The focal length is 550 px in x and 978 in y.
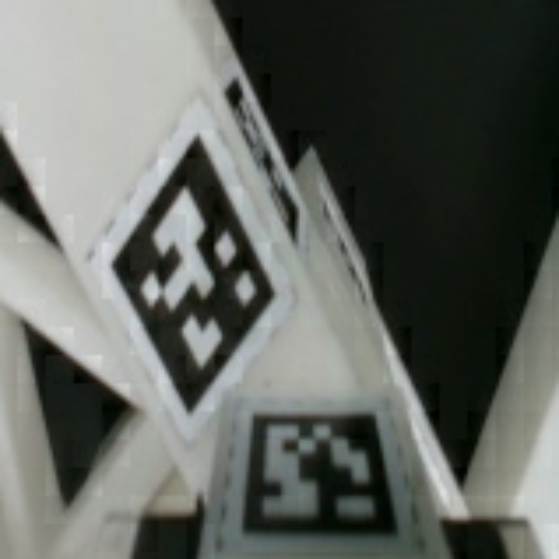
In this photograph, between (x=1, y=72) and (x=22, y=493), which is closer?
(x=1, y=72)

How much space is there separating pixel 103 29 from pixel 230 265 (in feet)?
0.09

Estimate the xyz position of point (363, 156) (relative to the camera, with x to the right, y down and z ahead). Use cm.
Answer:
(2.8, -2.3, 18.1)

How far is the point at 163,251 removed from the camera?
0.09 m

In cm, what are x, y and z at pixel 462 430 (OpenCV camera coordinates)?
(6.4, 3.0, 19.4)

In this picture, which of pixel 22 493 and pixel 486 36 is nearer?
pixel 22 493

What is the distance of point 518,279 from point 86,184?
0.15m

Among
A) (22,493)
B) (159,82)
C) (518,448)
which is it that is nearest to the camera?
(159,82)

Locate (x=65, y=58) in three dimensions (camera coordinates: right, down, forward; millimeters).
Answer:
(-34, -20, 88)

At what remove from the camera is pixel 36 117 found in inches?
3.52

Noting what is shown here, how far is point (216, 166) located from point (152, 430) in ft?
0.11

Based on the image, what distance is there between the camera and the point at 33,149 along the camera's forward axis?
0.09 m

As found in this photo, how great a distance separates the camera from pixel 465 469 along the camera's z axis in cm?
19.7

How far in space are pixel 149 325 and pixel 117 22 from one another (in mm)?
28

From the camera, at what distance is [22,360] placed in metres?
0.12

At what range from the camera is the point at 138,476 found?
0.357 ft

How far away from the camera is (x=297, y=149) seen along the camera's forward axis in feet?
0.59

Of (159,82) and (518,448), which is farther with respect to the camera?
(518,448)

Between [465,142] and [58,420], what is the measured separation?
0.496 ft

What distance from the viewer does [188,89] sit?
0.09 meters

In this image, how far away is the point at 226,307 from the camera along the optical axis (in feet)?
0.30

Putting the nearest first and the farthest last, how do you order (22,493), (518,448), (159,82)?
(159,82), (22,493), (518,448)
